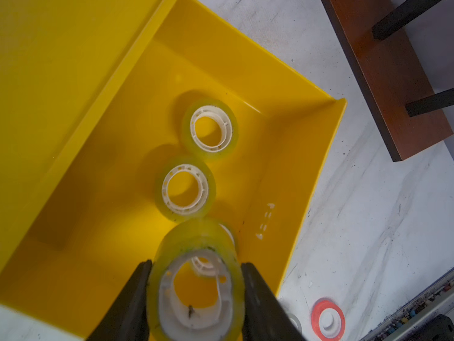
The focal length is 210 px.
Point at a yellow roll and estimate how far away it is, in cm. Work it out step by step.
Location: (182, 321)
Edges: (148, 281), (243, 281)
Apparent span = 243 - 148 = 95 px
Physical span ~ 3.6 cm
Distance = focal length * physical span / apparent span = 210 * 3.6 / 95 = 8.0 cm
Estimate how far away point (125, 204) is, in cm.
16.0
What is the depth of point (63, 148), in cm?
9.5
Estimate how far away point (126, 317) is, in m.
0.061
